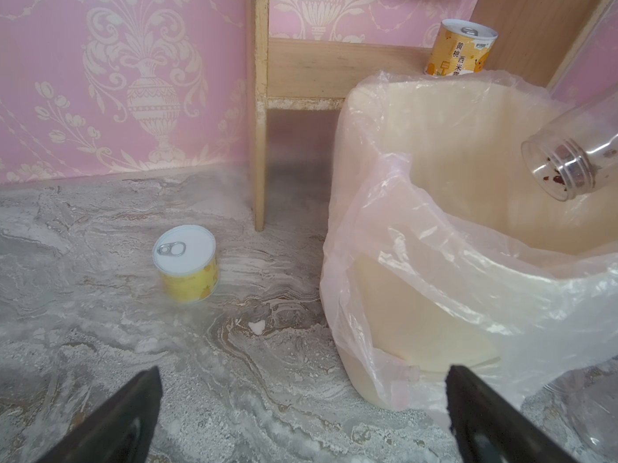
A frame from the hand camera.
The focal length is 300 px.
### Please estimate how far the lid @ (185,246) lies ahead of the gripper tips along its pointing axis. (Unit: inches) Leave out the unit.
10.0

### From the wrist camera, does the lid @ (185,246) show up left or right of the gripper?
left

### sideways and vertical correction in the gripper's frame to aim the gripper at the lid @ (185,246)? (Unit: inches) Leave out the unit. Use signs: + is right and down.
-5.9, 4.6

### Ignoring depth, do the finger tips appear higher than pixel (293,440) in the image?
yes

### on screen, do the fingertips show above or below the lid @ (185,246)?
below

